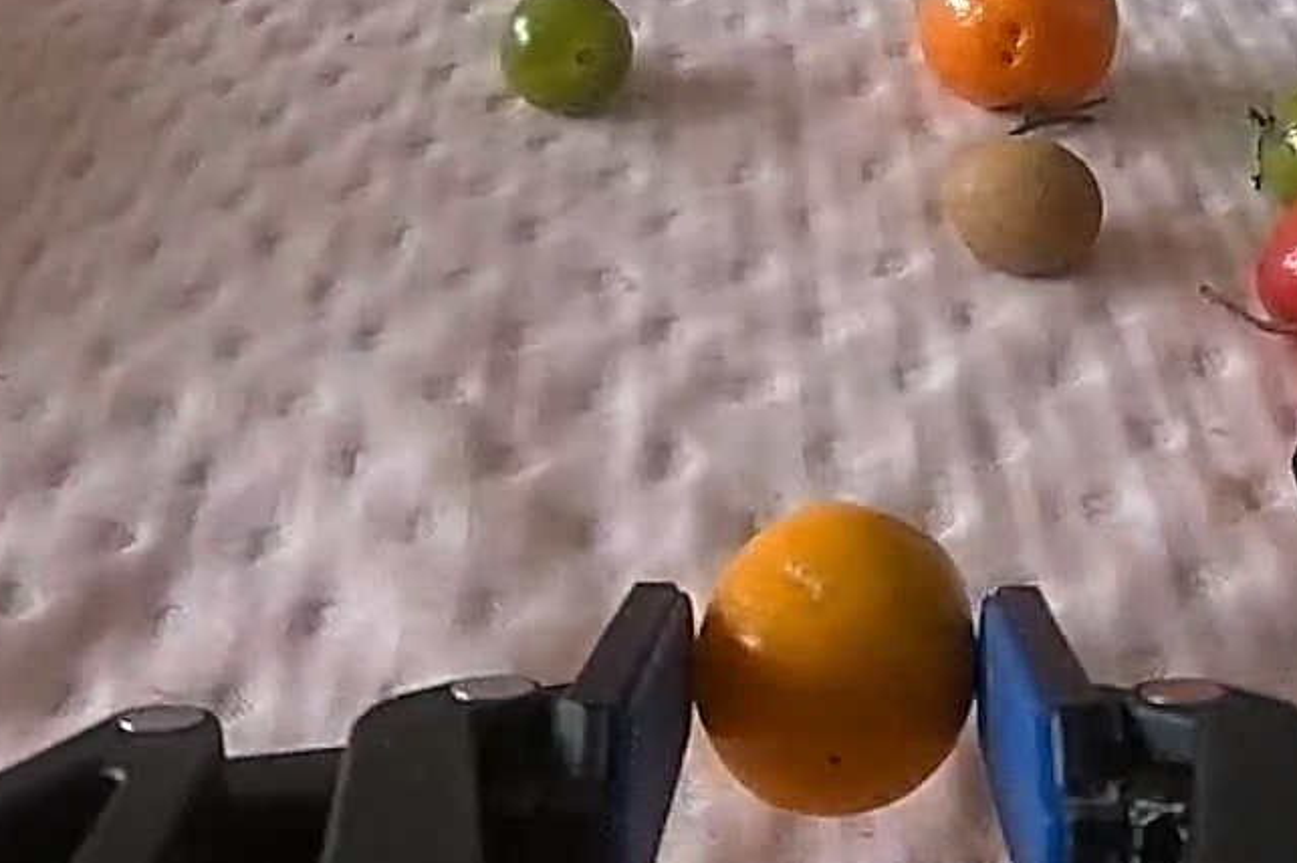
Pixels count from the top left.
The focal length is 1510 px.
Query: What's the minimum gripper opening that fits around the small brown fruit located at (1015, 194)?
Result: About 2.8 centimeters, judging by the image.
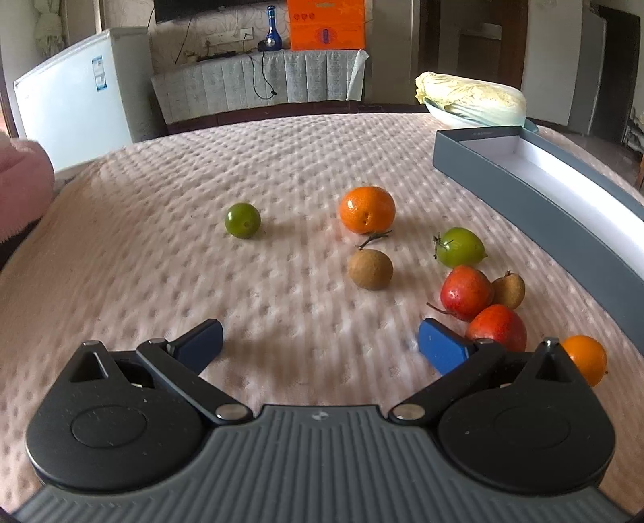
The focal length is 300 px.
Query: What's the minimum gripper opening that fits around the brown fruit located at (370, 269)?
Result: About 2.8 centimeters, judging by the image.
